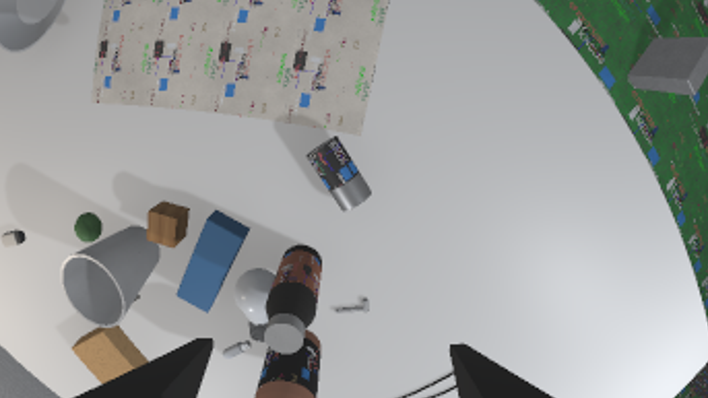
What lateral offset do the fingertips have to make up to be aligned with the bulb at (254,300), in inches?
Left by 3.3 in
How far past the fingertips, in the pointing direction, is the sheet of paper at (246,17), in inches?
8.2 in
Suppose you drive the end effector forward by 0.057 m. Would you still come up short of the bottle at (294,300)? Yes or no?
Yes
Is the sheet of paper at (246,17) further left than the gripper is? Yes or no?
Yes
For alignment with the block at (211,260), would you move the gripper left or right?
Left
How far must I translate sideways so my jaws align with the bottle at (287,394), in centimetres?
Left by 5.0 cm
